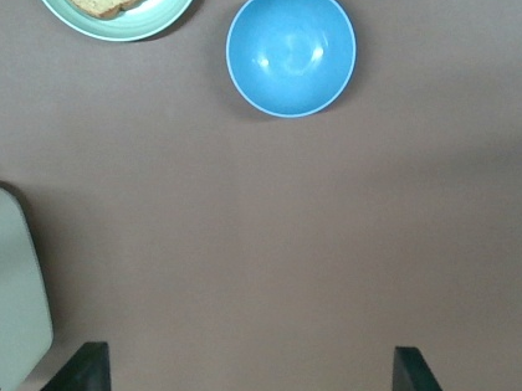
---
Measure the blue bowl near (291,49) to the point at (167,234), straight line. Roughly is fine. approx 276 mm
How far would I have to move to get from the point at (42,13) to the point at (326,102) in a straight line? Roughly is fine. Looks like 339 mm.
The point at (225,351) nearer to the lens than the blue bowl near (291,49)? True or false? false
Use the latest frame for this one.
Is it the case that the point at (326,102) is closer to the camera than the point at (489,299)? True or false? true
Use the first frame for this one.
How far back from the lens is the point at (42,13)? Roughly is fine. Approximately 553 mm.
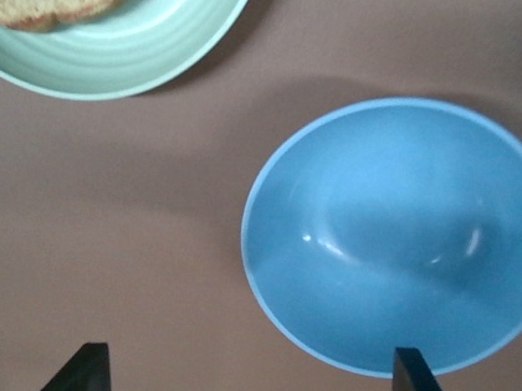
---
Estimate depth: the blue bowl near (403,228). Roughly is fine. Depth: 256 mm.
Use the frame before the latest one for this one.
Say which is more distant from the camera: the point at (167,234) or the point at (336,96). Farther: the point at (167,234)
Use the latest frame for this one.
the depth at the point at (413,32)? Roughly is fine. 224 mm or so.
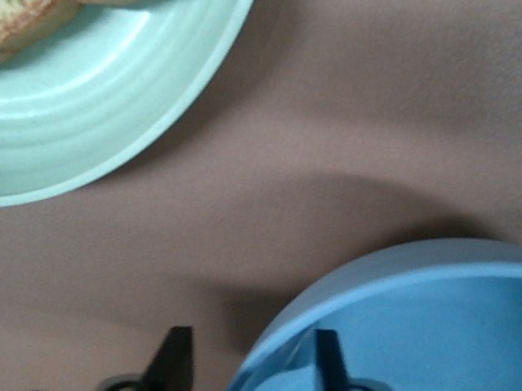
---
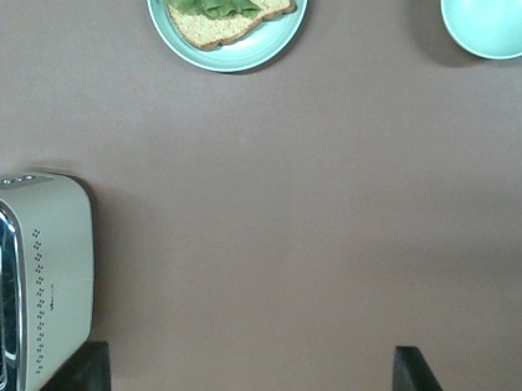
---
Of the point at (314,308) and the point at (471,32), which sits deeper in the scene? My answer is the point at (314,308).
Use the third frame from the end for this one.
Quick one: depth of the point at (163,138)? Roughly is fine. It's roughly 271 mm from the lens.
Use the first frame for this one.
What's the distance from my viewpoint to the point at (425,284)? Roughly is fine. Looks like 619 mm.
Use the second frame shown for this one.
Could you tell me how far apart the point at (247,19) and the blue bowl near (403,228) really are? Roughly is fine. It comes to 136 mm.
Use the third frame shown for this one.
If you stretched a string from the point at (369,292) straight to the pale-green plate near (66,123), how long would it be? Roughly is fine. Somewhere around 107 mm.
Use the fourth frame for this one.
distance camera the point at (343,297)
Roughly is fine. Depth: 644 mm.
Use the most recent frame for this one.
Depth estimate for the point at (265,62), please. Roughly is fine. The point at (265,62) sits about 611 mm away.
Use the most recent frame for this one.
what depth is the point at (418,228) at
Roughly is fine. Roughly 617 mm from the viewpoint.
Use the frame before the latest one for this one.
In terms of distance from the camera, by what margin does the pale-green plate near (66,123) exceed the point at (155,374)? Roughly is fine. Estimated 22 mm.
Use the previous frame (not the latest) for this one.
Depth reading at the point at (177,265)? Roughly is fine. Roughly 175 mm from the viewpoint.
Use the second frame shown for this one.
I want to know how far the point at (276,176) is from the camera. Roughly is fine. That's 214 mm.
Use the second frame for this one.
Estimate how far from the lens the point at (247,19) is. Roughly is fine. I'd estimate 239 mm.
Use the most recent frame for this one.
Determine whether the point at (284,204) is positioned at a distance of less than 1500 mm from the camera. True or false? true
